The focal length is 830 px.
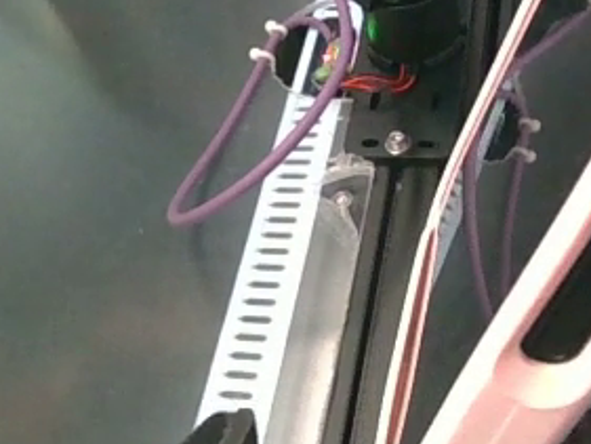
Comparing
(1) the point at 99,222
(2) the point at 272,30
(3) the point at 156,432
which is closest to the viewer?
(3) the point at 156,432

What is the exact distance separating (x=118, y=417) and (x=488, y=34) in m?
0.339

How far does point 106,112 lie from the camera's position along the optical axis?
0.602 m

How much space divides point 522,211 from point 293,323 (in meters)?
0.146

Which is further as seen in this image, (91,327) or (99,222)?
(99,222)

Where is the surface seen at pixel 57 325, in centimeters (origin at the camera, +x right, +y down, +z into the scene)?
(-13.9, 6.0, 51.0)

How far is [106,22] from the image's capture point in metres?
0.659

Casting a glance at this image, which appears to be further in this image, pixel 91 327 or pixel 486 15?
pixel 486 15

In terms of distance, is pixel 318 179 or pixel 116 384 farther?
pixel 318 179

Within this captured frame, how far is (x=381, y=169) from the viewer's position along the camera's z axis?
509 mm

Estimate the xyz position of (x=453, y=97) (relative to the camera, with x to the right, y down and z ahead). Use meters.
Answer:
(0.100, -0.079, 0.512)

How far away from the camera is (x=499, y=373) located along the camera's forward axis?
7.3cm

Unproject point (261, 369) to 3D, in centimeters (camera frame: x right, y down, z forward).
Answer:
(-1.7, 7.9, 45.8)

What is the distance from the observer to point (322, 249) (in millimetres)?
489

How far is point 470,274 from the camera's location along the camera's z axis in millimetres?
456

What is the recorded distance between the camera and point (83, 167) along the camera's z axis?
576 millimetres

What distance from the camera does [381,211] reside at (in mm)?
491

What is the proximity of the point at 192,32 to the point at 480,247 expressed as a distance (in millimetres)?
291

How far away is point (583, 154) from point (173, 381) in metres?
0.271

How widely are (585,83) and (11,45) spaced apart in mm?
445

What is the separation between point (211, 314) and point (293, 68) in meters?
0.191

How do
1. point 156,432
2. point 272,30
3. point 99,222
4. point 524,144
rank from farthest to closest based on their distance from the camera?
point 272,30 → point 99,222 → point 524,144 → point 156,432

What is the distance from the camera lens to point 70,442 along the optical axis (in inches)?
18.31
